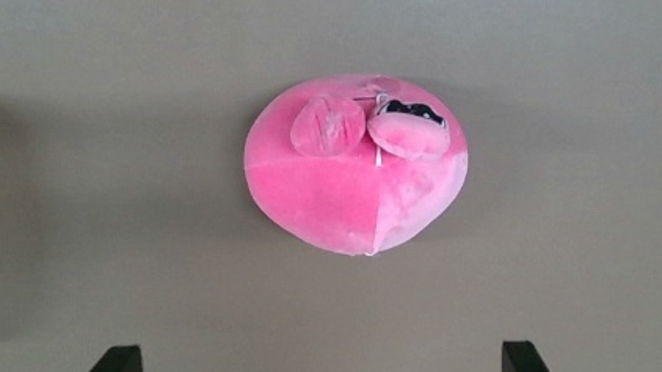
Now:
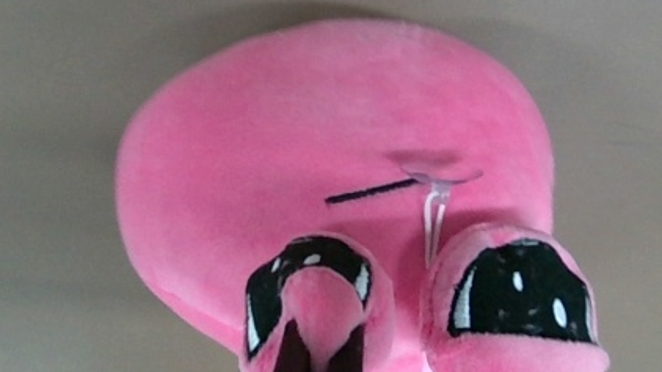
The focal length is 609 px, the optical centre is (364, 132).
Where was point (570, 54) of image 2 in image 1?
[460, 61]
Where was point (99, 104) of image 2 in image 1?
[192, 118]
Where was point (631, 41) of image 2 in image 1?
[493, 50]
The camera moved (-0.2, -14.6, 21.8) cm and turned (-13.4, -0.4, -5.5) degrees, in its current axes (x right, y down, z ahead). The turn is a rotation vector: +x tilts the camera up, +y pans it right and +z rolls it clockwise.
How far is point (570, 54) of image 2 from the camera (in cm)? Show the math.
Match in image 1: (460, 61)
Lens distortion: small
Corrected for the turn = (460, 61) rotated by (13.4, 0.4, 5.5) degrees = (484, -80)
Parallax in y = -80 - 54 = -134 px
Pixels from centre = -80 - 132 = -212 px
Depth = (focal length * move down - pixels from centre * move ahead) / parallax = (609 * (-14.6) - (-212) * 21.8) / (-134) = (-8891.4 - (-4621.6)) / (-134) = -4269.8 / (-134) = 31.9 cm
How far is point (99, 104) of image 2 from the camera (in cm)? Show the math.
Match in image 1: (192, 118)
Lens distortion: small
Corrected for the turn = (192, 118) rotated by (13.4, 0.4, 5.5) degrees = (200, -45)
Parallax in y = -45 - 104 = -149 px
Pixels from centre = -45 - 132 = -177 px
Depth = (focal length * move down - pixels from centre * move ahead) / parallax = (609 * (-14.6) - (-177) * 21.8) / (-149) = (-8891.4 - (-3858.6)) / (-149) = -5032.8 / (-149) = 33.8 cm
